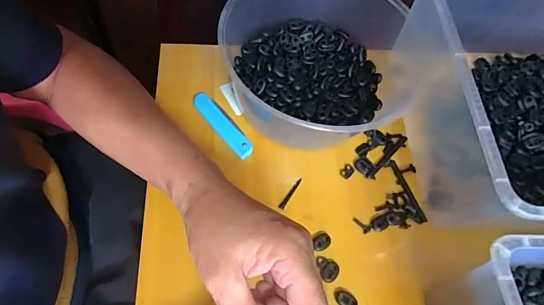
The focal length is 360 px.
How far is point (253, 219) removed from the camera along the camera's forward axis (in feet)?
0.820

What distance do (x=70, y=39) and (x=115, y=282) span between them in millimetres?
272

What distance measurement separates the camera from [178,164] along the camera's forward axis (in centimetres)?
27.7

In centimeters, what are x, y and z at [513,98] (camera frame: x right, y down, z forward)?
(30.5, -7.2, 51.1)

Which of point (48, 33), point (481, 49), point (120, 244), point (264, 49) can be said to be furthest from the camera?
point (481, 49)

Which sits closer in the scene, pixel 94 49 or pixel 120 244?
pixel 94 49

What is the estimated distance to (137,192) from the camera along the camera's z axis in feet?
1.372

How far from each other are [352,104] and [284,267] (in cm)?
27.7

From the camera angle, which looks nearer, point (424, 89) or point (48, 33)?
point (48, 33)

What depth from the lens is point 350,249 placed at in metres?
0.441

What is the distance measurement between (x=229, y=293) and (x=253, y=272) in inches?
0.81

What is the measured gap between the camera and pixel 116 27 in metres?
0.662

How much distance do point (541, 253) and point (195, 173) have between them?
257 mm

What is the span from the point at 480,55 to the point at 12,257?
2.045 feet

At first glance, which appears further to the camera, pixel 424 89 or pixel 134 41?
pixel 134 41

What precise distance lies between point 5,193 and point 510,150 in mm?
531

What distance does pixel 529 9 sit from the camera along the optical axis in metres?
0.494

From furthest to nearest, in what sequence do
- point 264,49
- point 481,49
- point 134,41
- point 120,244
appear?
point 134,41 → point 481,49 → point 264,49 → point 120,244

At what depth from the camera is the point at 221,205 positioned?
0.257 m

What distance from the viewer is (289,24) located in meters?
0.497

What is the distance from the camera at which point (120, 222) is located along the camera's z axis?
16.52 inches

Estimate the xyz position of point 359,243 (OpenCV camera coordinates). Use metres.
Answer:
(0.098, 0.103, 0.448)

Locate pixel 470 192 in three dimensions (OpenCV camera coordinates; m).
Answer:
(0.212, 0.042, 0.435)
